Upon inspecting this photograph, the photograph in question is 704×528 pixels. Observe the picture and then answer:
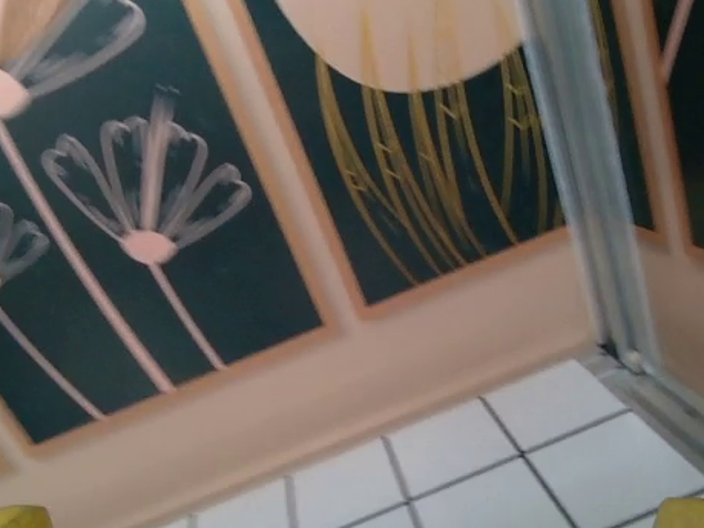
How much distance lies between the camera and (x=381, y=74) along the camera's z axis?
0.524 m

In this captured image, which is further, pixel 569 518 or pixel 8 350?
pixel 8 350

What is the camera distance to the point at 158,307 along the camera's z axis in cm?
55.0

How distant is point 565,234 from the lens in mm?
592

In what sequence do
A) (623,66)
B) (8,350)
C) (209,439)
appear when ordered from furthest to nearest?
1. (209,439)
2. (8,350)
3. (623,66)

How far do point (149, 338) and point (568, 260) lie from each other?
0.410 metres

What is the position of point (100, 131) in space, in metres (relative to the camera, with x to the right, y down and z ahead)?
(-0.207, -0.109, 0.502)

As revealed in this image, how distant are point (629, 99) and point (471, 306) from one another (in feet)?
0.743

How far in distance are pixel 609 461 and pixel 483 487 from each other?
95mm

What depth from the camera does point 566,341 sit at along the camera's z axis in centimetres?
62.0

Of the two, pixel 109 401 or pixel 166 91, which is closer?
pixel 166 91

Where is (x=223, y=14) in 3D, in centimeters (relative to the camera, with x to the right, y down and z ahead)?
(-10.2, -19.7, 49.2)

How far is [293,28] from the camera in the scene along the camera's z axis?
1.651ft

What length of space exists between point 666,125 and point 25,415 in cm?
60.3

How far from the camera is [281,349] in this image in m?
0.579

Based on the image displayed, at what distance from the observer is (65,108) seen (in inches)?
19.41

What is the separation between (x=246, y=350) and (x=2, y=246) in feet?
0.757

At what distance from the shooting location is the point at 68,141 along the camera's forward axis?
50.0cm

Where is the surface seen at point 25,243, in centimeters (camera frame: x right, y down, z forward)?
(-28.2, -1.8, 51.7)

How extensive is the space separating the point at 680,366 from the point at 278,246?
0.382 m

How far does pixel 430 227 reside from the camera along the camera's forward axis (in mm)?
568

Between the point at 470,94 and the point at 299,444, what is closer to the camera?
the point at 470,94

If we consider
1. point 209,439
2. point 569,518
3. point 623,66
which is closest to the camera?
point 569,518
